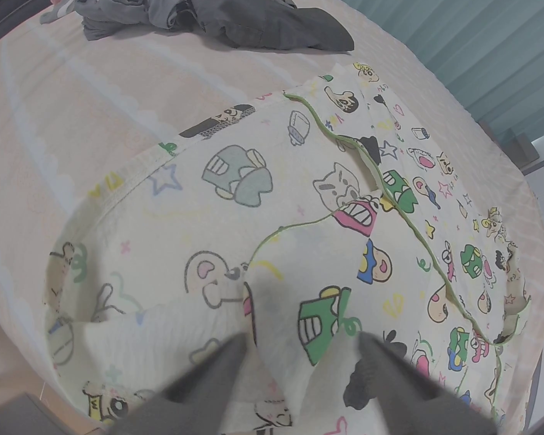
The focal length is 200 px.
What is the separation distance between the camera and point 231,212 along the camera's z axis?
12.1 centimetres

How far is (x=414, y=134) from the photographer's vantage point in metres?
0.247

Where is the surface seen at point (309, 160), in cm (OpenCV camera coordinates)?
(2.9, -4.6, 15.5)

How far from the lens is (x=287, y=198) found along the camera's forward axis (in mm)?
136

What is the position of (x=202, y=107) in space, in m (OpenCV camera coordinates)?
(-0.059, -0.090, 0.152)

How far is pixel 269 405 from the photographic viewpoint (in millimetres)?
83

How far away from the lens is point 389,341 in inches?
4.52

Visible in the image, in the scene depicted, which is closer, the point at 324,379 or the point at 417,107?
the point at 324,379

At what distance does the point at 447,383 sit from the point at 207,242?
0.262 metres

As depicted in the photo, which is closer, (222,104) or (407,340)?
(407,340)

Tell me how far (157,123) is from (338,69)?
251mm

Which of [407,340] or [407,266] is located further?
[407,266]

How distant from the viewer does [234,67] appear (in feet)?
0.610

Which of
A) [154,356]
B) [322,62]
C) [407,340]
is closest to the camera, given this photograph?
[154,356]

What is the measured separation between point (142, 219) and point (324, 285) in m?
0.113

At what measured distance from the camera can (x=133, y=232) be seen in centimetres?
10.2

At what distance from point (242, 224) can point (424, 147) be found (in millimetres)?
299

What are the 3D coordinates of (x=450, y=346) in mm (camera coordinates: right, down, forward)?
(182, 133, 128)

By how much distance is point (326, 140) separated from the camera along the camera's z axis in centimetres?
17.2

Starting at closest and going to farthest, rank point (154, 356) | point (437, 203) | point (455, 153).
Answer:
point (154, 356) → point (437, 203) → point (455, 153)

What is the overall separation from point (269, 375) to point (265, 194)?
0.109 m

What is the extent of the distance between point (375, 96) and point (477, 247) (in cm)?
28.1

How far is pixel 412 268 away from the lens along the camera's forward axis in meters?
0.145
